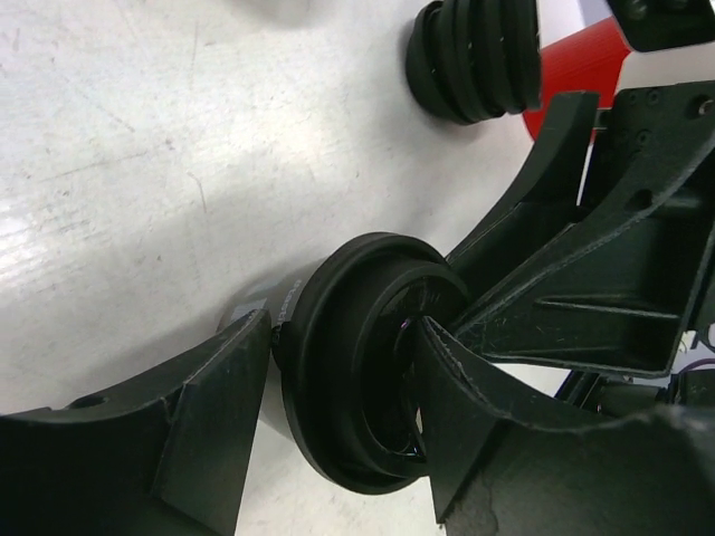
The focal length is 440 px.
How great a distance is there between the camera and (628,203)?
0.475 feet

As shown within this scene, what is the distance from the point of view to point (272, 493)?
22.5 cm

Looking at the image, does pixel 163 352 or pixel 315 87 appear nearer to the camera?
pixel 163 352

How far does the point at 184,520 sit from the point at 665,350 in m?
0.163

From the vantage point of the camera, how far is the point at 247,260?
0.225 meters

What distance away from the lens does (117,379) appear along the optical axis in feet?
0.599

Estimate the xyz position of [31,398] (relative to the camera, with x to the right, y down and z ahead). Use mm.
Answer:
(-122, 47, 164)

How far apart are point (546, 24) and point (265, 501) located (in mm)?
525

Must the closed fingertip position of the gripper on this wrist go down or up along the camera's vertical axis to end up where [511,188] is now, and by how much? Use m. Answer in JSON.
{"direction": "up", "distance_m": 0.055}

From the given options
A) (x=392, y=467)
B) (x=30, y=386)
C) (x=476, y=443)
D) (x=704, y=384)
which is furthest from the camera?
(x=704, y=384)

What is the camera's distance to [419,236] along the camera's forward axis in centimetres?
31.2

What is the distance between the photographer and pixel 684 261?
0.490 feet

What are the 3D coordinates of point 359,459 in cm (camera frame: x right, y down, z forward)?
(0.1, 5.9, 13.8)

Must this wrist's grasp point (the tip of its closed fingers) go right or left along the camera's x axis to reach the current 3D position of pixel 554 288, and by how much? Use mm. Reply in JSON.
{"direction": "right", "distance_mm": 76}

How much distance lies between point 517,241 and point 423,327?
8.3 centimetres

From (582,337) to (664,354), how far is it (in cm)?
2.8

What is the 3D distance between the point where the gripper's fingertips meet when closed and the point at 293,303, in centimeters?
1.8

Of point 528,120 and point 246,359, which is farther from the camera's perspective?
point 528,120

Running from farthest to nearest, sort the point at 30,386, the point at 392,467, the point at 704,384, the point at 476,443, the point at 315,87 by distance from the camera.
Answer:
1. the point at 704,384
2. the point at 315,87
3. the point at 30,386
4. the point at 392,467
5. the point at 476,443

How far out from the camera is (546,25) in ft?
1.546

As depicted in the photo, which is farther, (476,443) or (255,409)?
(255,409)

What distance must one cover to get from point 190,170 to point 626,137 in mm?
191

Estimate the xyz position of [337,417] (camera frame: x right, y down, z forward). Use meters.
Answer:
(-0.005, 0.044, 0.135)

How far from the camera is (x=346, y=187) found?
0.891 feet

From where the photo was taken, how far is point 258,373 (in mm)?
134

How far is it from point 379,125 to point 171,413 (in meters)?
0.256

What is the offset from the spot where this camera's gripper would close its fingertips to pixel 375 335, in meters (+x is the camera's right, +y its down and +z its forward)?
(0.012, 0.003, -0.010)
